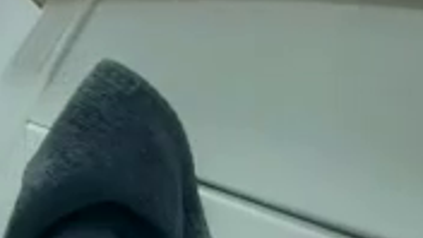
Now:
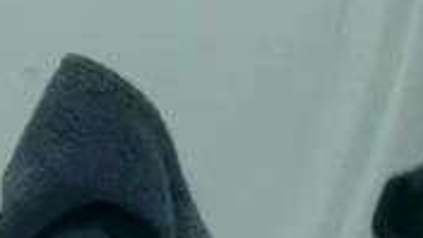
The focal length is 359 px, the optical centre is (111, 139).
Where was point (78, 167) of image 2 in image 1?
moved
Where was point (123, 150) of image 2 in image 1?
moved
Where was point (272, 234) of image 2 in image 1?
out of view
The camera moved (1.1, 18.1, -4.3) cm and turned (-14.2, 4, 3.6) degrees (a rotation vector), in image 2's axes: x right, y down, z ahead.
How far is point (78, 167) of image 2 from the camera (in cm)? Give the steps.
In image 1: it moved, so can't triangulate
Depth by eye ≈ 10.1 cm
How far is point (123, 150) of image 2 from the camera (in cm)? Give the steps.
In image 1: it moved, so can't triangulate
Depth by eye ≈ 10.1 cm
